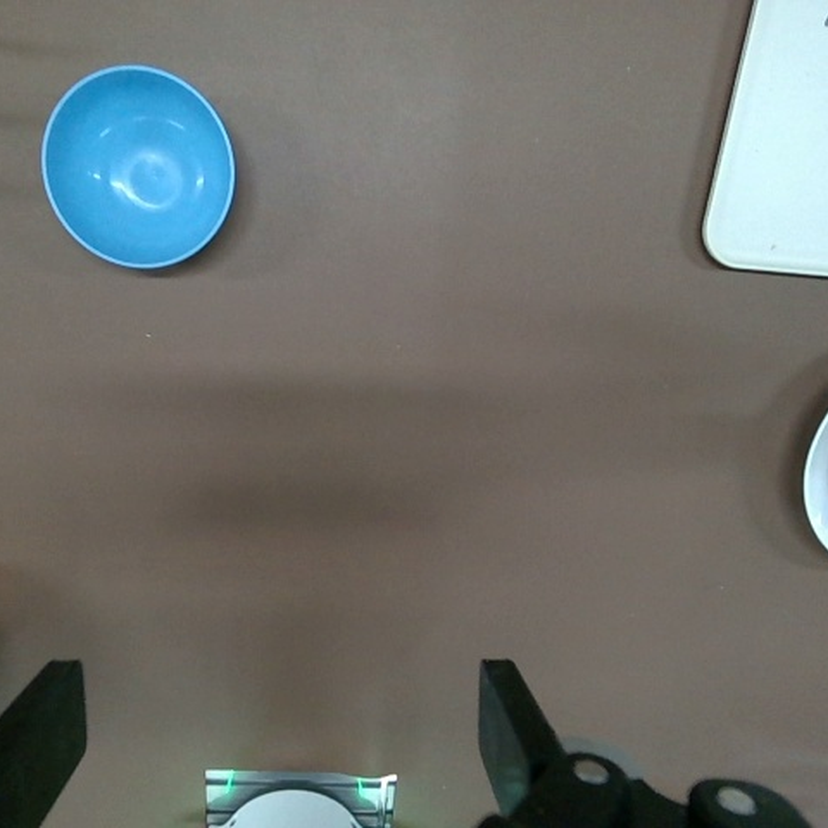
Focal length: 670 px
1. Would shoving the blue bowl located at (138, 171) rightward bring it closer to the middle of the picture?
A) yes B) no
A
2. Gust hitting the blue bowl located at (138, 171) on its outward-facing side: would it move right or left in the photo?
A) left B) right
B
